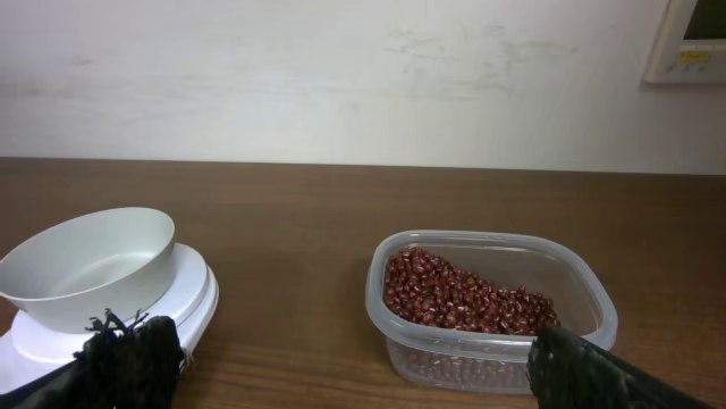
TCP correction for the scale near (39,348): left: 23.4 cm, down: 13.5 cm
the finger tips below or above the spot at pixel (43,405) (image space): above
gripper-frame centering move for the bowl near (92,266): left: 24.4 cm, down: 11.8 cm
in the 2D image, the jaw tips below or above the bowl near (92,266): below
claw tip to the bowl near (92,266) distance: 33.9 cm
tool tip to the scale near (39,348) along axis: 12.4 cm
